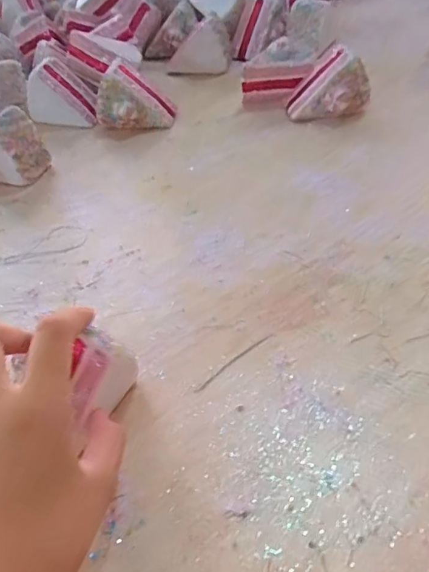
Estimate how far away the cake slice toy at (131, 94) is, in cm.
55.7
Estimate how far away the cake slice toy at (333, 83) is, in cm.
54.4
